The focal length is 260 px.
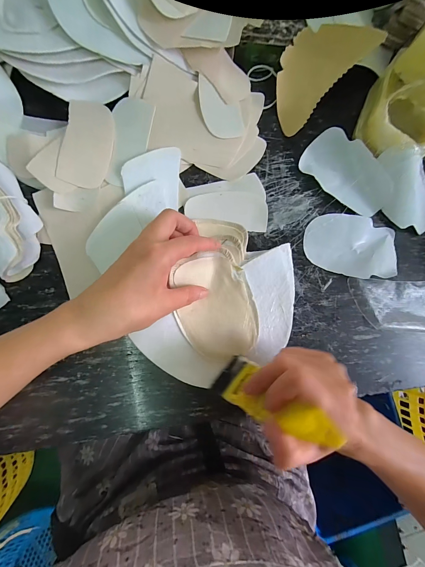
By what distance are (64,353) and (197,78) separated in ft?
1.02

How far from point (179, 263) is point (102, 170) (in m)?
0.13

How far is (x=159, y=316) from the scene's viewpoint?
218 mm

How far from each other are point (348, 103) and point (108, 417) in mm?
458

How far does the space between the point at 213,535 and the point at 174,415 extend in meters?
0.10

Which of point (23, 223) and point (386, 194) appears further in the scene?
point (386, 194)

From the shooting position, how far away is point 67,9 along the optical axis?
0.25 meters

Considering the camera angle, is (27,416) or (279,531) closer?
(279,531)

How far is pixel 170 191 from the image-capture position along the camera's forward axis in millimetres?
281

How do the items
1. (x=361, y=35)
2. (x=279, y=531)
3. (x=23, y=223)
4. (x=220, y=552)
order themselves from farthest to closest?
(x=361, y=35) → (x=23, y=223) → (x=279, y=531) → (x=220, y=552)

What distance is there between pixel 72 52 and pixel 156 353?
1.002 feet

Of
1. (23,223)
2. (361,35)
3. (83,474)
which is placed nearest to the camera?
(23,223)

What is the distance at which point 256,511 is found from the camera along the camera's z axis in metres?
0.22

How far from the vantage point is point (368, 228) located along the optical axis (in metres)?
0.31

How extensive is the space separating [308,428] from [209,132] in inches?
11.56

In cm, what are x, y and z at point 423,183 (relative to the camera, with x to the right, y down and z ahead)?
(25.3, -12.0, 30.9)

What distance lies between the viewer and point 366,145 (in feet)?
0.98

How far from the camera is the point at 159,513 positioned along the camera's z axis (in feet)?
0.73

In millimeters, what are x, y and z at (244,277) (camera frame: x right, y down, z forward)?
(34, -6, 271)

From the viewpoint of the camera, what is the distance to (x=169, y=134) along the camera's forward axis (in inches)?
10.78

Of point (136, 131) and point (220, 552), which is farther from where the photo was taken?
point (136, 131)

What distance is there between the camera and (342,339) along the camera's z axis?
0.29 m

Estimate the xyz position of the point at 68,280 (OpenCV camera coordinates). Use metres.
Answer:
(-0.146, -0.003, 0.262)
